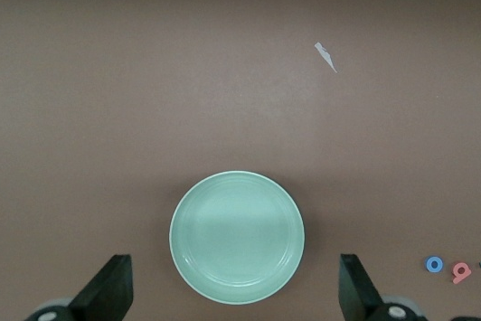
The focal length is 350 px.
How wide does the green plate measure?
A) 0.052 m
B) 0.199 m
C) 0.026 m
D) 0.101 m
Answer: B)
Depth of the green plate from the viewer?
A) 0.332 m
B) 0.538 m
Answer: B)
